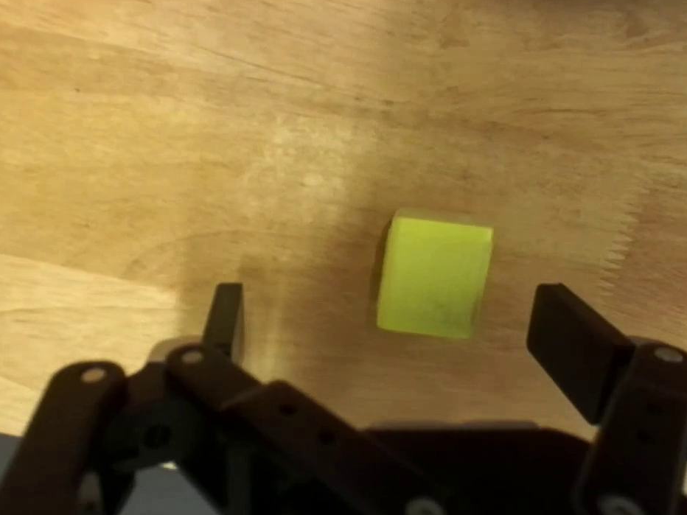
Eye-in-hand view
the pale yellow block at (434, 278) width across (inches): 1
